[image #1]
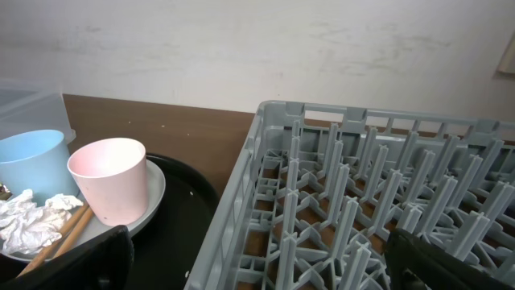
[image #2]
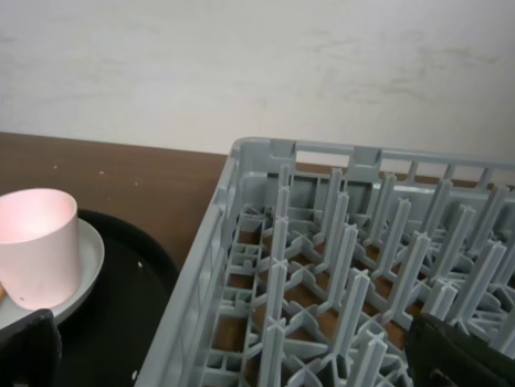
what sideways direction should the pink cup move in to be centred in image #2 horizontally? Right.
